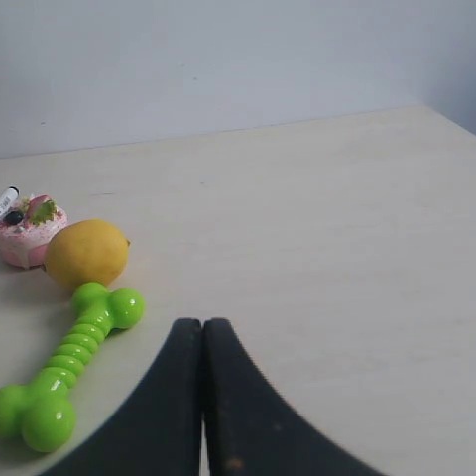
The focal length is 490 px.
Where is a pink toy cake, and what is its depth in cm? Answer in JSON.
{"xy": [26, 228], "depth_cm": 43.8}
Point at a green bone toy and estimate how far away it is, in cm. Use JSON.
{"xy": [35, 411], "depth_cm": 28.8}
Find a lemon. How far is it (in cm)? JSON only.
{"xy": [87, 252], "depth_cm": 38.6}
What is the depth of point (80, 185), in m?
0.584
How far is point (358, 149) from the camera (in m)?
0.611
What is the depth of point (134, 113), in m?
0.659
